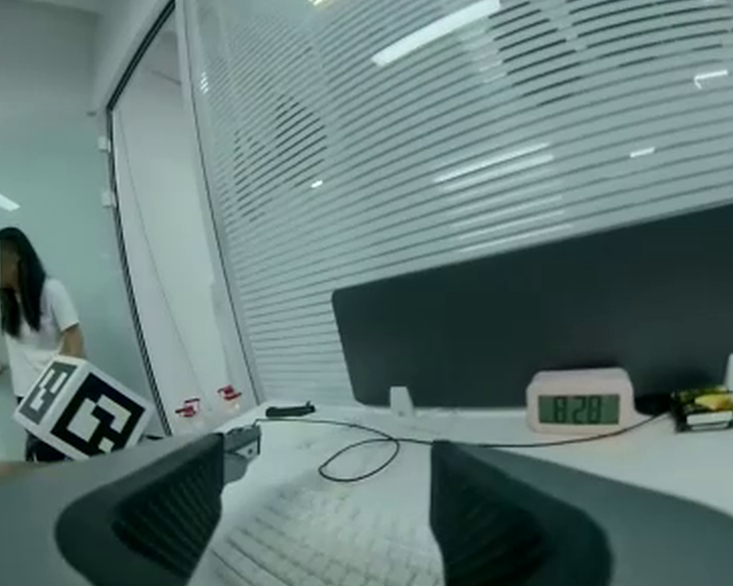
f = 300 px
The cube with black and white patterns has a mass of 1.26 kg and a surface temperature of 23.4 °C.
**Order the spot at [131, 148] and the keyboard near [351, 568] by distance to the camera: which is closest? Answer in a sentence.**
The keyboard near [351, 568] is nearer.

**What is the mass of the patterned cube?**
1.26 kg

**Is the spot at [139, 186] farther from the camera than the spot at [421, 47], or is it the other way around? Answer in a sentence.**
The spot at [139, 186] lies farther out.

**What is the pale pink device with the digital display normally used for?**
Telling the time

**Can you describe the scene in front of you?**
You are looking across a white desk with a keyboard, a looping black cable and a pale pink digital clock in front of a dark divider panel. Behind the desk is a glass wall with horizontal stripes. On the left, a person with long dark hair and a white top stands near a white cube with black marker patterns.

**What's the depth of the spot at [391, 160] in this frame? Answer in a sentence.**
It's about 55.0 centimetres away.

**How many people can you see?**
One

